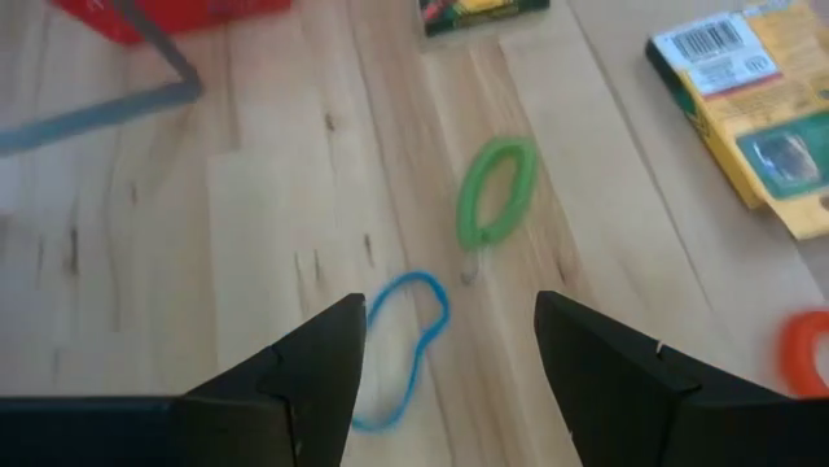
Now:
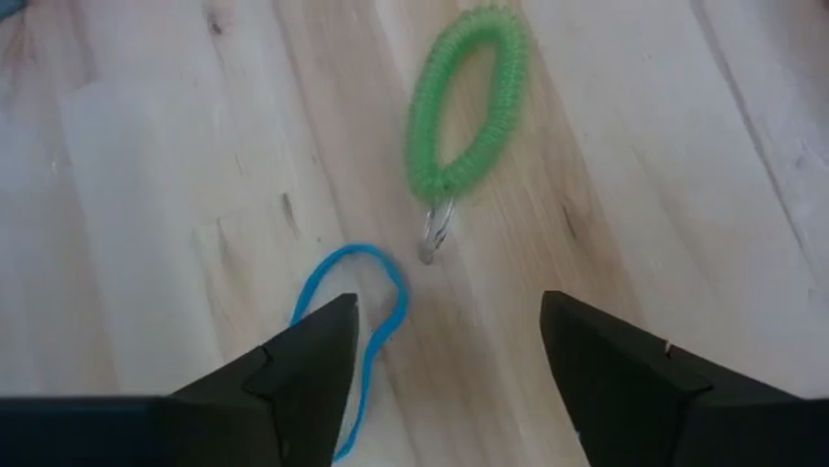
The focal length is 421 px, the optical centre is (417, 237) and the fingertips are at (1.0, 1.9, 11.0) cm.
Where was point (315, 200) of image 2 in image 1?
[388, 241]
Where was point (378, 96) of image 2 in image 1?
[438, 178]
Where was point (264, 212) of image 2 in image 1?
[350, 245]
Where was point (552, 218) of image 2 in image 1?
[549, 267]
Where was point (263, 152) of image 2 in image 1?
[354, 206]
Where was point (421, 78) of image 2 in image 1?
[470, 169]
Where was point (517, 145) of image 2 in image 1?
[528, 219]
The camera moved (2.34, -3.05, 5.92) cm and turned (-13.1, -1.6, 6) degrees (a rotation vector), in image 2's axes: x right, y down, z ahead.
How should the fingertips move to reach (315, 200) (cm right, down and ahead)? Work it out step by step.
Same point in image 1: (388, 241)
Lens distortion: small
Corrected for the turn = (388, 241) rotated by (13.1, 1.6, -6) degrees = (395, 146)
Disparity in x = 395 - 315 = 80 px
Pixels from centre = 395 - 417 = -22 px
Depth = (focal length · move right - pixels from centre · move ahead) / disparity = (421 · 2.34 - (-22) · 5.92) / 80 = (985.14 - (-130.24)) / 80 = 1115.38 / 80 = 13.9 cm
Right of the camera = (x - centre x) · depth / focal length = (315 - 417) · 13.9 / 421 = -3.4 cm
Down from the camera = (y - centre y) · depth / focal length = (200 - 237) · 13.9 / 421 = -1.2 cm
From the fingertips = (right, down, depth) - fingertips = (-3.4, -1.2, 13.9) - (1.0, 1.9, 11.0) = (-4.4, -3.1, 2.9) cm
Is that point where the fingertips would close? no
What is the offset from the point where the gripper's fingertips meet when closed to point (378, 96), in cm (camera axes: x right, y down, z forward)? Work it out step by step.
Same point in image 1: (438, 178)
Lens distortion: small
Corrected for the turn = (438, 178) rotated by (13.1, 1.6, -6) degrees = (440, 72)
Disparity in x = 440 - 378 = 62 px
Pixels from centre = 440 - 417 = 23 px
Depth = (focal length · move right - pixels from centre · move ahead) / disparity = (421 · 2.34 - 23 · 5.92) / 62 = (985.14 - 136.16) / 62 = 848.98 / 62 = 13.7 cm
Right of the camera = (x - centre x) · depth / focal length = (378 - 417) · 13.7 / 421 = -1.3 cm
Down from the camera = (y - centre y) · depth / focal length = (96 - 237) · 13.7 / 421 = -4.6 cm
From the fingertips = (right, down, depth) - fingertips = (-1.3, -4.6, 13.7) - (1.0, 1.9, 11.0) = (-2.3, -6.5, 2.7) cm
Is that point where the fingertips would close? no
